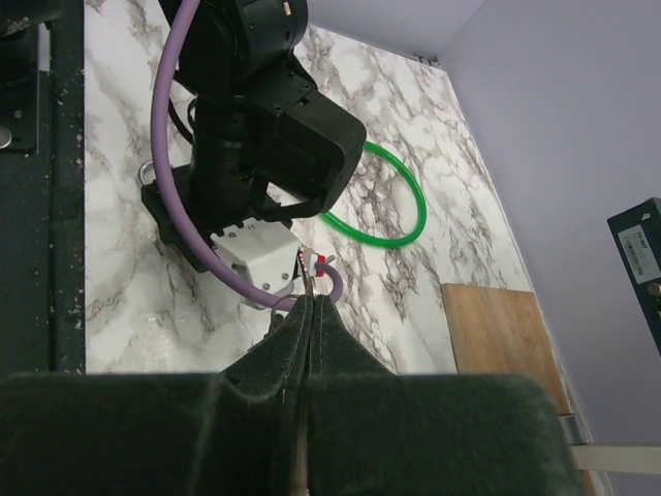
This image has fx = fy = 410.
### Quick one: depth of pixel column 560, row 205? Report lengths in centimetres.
71.9 centimetres

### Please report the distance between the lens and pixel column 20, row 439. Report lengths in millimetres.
31 millimetres

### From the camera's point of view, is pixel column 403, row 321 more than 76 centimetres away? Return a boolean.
false

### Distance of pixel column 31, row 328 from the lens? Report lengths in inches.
13.7 inches

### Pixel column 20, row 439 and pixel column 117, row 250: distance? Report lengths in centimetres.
42.5 centimetres

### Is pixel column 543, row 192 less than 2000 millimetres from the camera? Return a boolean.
true

